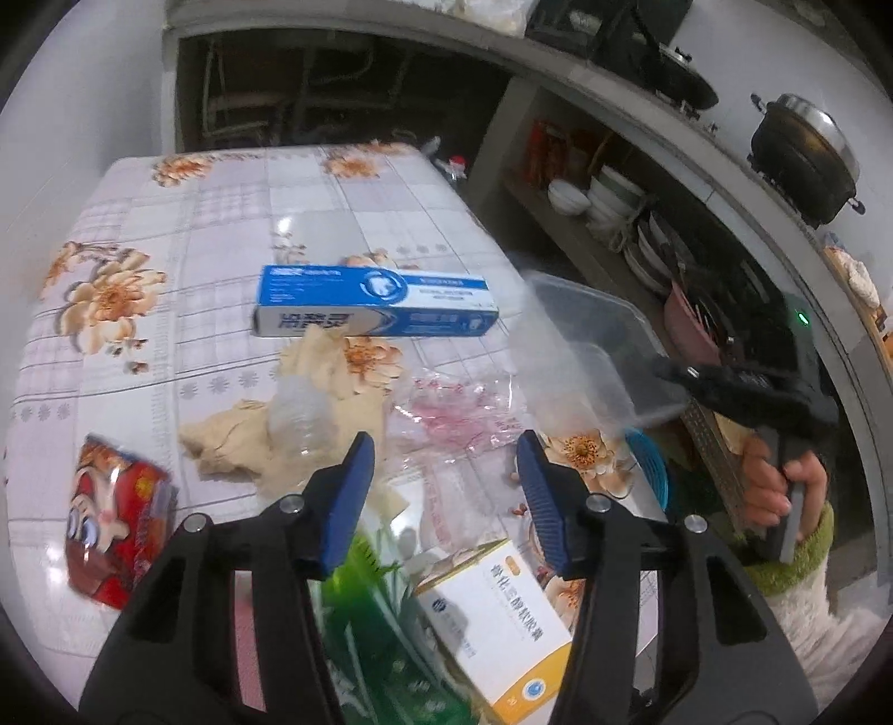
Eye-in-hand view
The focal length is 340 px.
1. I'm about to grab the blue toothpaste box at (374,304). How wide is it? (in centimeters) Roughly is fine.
6cm
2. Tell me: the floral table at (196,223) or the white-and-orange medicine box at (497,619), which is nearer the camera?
the white-and-orange medicine box
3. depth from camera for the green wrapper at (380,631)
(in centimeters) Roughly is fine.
11cm
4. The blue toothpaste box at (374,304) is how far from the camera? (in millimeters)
253mm
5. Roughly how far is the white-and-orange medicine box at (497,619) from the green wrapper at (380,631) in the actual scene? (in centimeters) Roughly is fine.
8cm
